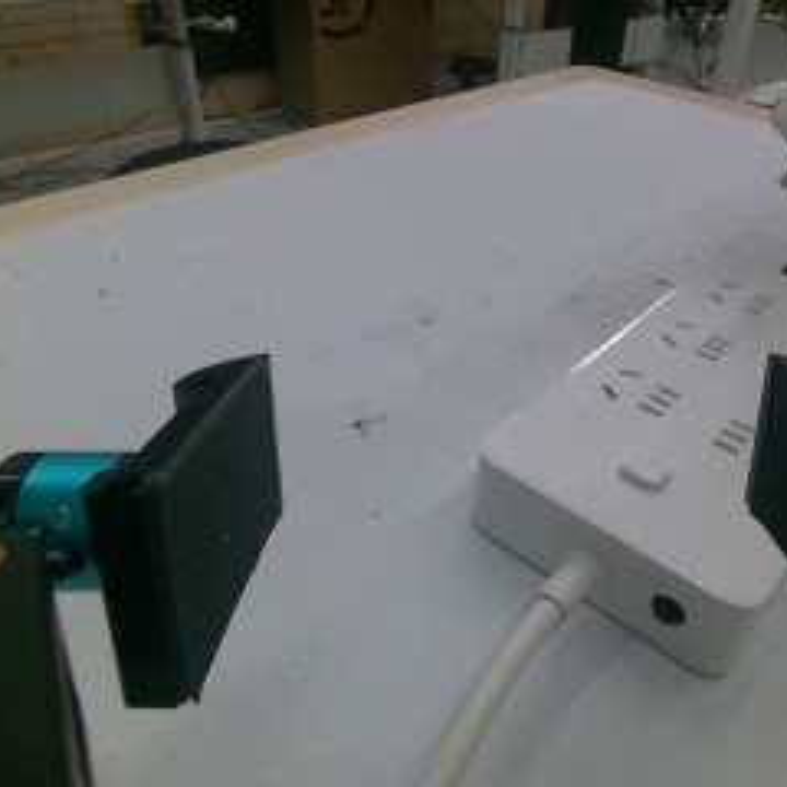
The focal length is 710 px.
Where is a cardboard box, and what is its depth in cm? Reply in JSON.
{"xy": [352, 44], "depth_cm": 247.9}
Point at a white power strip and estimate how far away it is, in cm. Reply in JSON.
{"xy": [614, 464], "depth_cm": 20.6}
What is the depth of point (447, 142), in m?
0.510
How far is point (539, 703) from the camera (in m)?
0.180
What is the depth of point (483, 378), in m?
0.287
